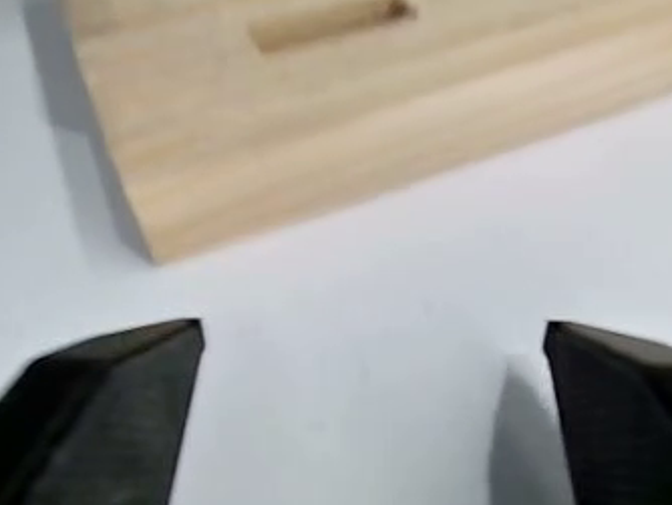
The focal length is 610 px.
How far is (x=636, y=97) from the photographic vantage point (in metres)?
0.167

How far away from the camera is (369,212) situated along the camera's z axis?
144 mm

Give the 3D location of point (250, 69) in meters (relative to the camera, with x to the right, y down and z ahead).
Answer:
(-0.019, -0.041, 0.145)

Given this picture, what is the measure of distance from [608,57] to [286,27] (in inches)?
3.17

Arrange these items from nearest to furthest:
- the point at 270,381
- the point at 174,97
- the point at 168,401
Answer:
the point at 168,401, the point at 270,381, the point at 174,97

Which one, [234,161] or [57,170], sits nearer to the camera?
[234,161]

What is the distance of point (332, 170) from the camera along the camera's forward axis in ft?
0.455

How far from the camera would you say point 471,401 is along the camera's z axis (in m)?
0.105

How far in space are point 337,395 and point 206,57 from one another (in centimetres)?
8.7

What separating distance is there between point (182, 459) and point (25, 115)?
13.0 centimetres

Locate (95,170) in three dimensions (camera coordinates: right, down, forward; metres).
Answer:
(-0.062, -0.021, 0.164)

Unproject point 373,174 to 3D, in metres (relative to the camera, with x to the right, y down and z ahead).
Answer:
(0.009, -0.018, 0.144)

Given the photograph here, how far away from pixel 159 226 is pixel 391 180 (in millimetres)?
54

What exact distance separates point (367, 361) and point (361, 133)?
0.169 ft

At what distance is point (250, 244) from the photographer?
139 millimetres

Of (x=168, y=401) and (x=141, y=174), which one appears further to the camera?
(x=141, y=174)

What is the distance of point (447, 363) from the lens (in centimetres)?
11.1

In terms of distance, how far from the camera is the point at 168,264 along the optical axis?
5.35 inches

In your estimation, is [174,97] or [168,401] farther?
[174,97]

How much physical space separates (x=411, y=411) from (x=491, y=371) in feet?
0.056

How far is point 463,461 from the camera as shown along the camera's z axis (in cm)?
9.6

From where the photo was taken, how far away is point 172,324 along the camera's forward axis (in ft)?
0.300

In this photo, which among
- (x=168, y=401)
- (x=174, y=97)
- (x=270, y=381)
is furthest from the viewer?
(x=174, y=97)
